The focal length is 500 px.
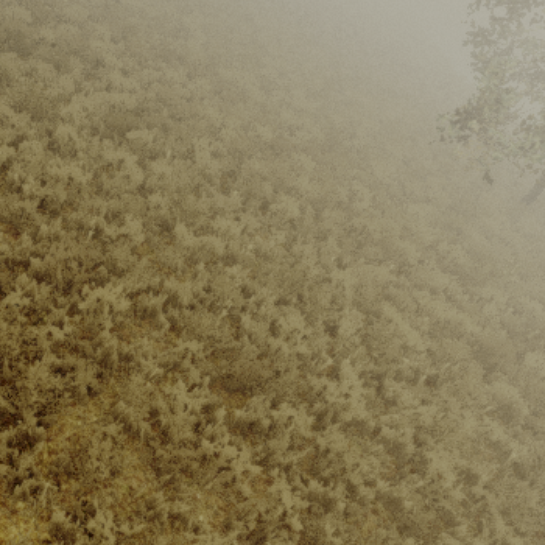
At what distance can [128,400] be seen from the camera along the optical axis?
5.03m

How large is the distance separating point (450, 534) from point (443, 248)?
6959 mm

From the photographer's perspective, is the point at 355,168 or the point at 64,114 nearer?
the point at 64,114

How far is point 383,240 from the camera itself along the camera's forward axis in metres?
10.8

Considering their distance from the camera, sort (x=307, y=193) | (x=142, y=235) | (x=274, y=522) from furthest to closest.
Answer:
(x=307, y=193)
(x=142, y=235)
(x=274, y=522)

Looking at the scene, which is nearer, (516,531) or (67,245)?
(67,245)

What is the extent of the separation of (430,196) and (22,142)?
10.8 metres

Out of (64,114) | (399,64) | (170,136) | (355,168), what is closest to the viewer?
(64,114)

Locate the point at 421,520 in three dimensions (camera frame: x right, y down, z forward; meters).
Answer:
(1.60, 2.76, 5.69)

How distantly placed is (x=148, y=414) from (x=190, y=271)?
3143 millimetres

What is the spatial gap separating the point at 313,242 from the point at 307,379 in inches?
147

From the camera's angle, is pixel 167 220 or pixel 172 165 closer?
pixel 167 220

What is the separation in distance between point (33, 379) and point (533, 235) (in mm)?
15200

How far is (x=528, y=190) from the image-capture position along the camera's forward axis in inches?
768

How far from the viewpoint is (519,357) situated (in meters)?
10.6

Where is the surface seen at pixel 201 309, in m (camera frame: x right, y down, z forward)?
(-1.03, 0.52, 6.92)

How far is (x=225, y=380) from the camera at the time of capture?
235 inches

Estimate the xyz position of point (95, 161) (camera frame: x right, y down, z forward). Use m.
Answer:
(-3.02, -1.88, 8.18)

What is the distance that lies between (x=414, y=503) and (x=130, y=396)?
11.5 ft

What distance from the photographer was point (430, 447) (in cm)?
669

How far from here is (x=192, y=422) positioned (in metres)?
5.24

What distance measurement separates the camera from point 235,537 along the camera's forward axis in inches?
178

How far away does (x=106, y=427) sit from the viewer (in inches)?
177
